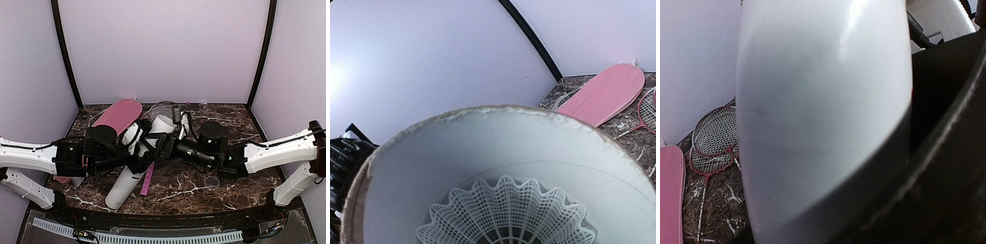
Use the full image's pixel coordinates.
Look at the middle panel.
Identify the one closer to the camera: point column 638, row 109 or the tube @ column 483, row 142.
tube @ column 483, row 142
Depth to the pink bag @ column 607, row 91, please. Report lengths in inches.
18
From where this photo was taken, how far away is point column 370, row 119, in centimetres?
52
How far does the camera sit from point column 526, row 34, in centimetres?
73
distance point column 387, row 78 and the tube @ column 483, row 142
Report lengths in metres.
0.61
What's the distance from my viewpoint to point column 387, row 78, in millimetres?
525
